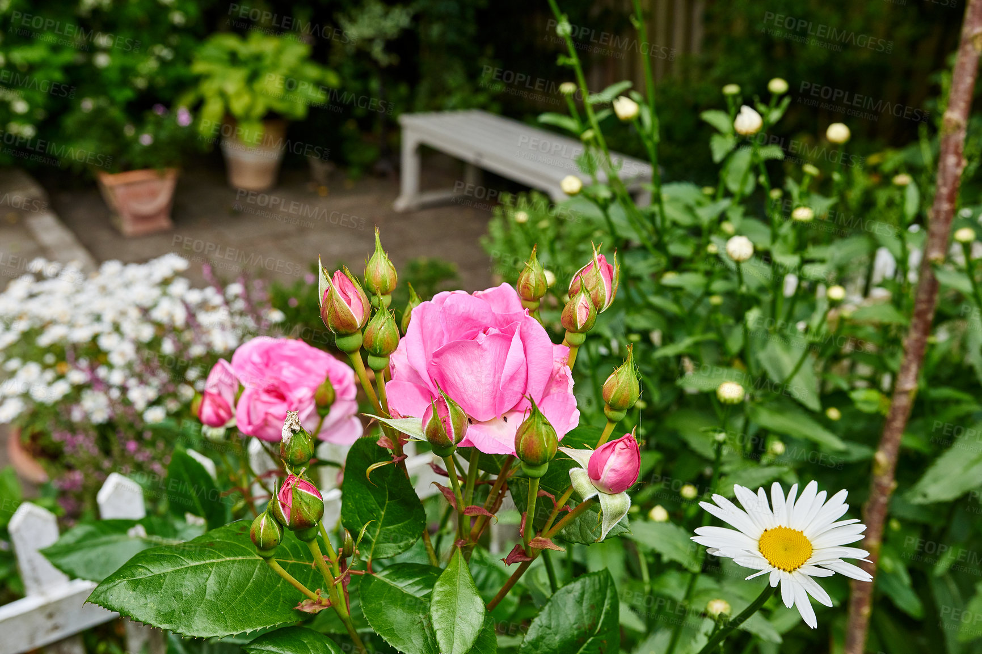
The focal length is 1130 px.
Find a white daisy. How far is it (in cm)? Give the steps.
Position in the image: (787, 540)
Edge pixels: (700, 505), (871, 577)
Span in the image = sqrt((871 - 700)^2 + (577 - 505)^2) = 186 px
Real span ≈ 7.1 cm
Distance = focal length * real span / span in the image = 1130 * 7.1 / 186 = 43.1 cm
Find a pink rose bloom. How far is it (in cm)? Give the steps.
Position in the image: (482, 366)
Edge pixels: (404, 338), (574, 401)
Span in the image = sqrt((574 - 404)^2 + (401 - 338)^2) = 181 px
Real span ≈ 6.7 cm
Distance = focal length * real span / span in the image = 1130 * 6.7 / 181 = 41.8 cm
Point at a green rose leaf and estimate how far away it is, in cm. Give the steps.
Position in the image: (210, 585)
Edge pixels: (88, 597), (320, 577)
Span in the image = sqrt((320 - 88)^2 + (597 - 577)^2) = 233 px
Real span ≈ 8.7 cm
Distance = focal length * real span / span in the image = 1130 * 8.7 / 233 = 42.2 cm
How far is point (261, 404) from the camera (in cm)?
46.2
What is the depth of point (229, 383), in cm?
47.9
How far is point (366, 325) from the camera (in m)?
0.433
